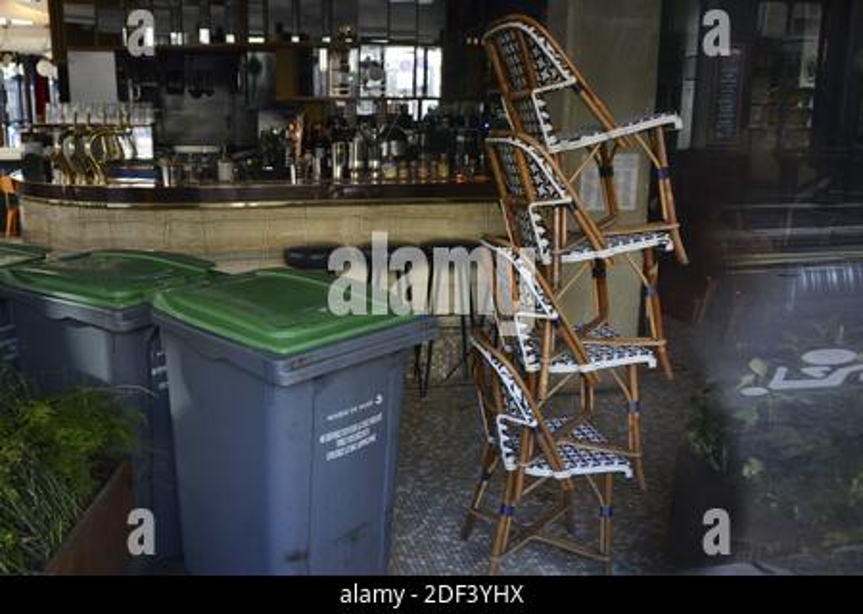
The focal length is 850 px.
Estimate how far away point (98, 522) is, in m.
2.500
